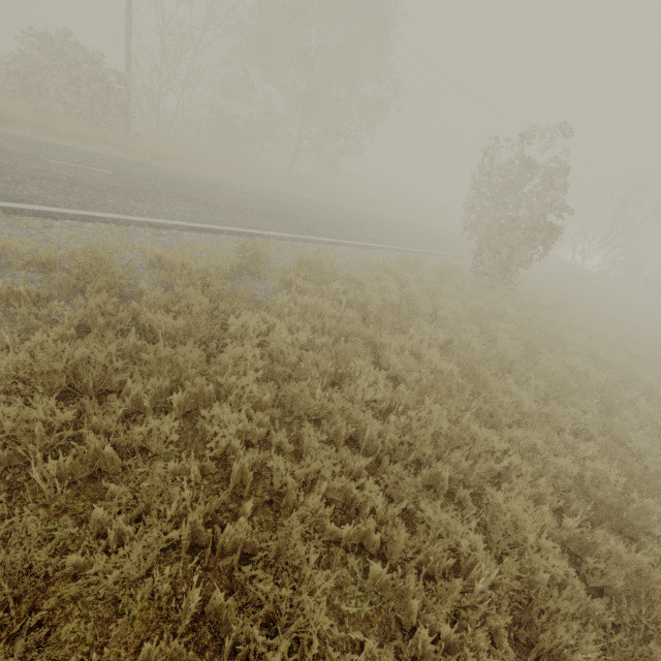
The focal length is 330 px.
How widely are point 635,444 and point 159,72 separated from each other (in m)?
23.9

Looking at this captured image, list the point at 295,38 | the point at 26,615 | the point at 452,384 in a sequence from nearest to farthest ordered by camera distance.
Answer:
the point at 26,615 → the point at 452,384 → the point at 295,38

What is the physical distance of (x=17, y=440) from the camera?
9.20 feet

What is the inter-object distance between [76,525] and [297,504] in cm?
176

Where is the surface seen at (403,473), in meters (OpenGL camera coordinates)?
(0.85, -1.67, -3.86)

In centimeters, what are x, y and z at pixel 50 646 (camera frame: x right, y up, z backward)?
(-173, -195, -204)

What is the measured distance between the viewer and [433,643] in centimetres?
270

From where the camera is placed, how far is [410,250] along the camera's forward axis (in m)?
15.4

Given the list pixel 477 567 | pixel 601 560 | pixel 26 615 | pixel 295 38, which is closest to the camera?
pixel 26 615

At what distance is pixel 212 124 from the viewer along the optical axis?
72.7 feet

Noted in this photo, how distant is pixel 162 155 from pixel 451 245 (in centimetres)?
1655

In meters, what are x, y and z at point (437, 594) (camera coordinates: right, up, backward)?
(0.93, -2.30, -2.88)

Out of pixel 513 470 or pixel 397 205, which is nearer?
pixel 513 470

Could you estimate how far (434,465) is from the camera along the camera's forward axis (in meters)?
4.00

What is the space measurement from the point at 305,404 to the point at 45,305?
374 cm

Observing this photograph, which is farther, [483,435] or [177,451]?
[483,435]

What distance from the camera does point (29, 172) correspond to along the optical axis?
764 centimetres

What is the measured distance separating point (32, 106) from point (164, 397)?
18.4 metres

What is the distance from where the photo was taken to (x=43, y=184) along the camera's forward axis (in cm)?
741

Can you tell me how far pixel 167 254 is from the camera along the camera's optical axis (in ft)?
17.9

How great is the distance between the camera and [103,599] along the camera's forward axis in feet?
7.54

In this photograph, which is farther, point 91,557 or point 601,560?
point 601,560

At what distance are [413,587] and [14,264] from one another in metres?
6.43
